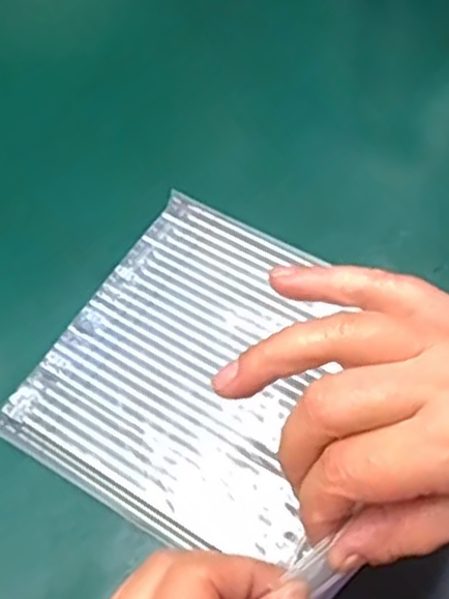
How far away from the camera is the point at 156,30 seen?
1.543ft

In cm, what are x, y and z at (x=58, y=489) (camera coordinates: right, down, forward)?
(-6.8, 7.8, 31.9)

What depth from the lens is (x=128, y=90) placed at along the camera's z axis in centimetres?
45.4

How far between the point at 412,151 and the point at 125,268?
0.176 meters

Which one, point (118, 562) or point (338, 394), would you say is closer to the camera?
point (338, 394)

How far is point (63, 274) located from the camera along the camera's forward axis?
1.288 ft

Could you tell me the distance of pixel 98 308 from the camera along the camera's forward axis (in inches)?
13.52

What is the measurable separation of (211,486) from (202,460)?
0.036 ft

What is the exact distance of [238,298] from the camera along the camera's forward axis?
13.27 inches

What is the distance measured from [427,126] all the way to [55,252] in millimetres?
213

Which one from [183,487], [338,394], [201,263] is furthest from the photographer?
[201,263]

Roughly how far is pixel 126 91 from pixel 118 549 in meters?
0.265

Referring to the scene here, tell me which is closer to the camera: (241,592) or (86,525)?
(241,592)

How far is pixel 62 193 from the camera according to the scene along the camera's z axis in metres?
0.421

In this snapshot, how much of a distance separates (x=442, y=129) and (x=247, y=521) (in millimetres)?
246

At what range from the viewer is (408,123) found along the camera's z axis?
43.2cm

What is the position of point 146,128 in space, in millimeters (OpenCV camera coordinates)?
(-44, -96, 442)

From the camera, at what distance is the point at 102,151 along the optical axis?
0.434 meters

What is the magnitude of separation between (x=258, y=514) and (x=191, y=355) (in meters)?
0.073

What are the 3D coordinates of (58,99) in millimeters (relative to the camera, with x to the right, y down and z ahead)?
(-95, -114, 450)

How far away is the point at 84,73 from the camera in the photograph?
0.461 m

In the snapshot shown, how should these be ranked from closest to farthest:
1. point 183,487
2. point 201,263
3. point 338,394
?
point 338,394 < point 183,487 < point 201,263

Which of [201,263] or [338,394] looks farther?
[201,263]
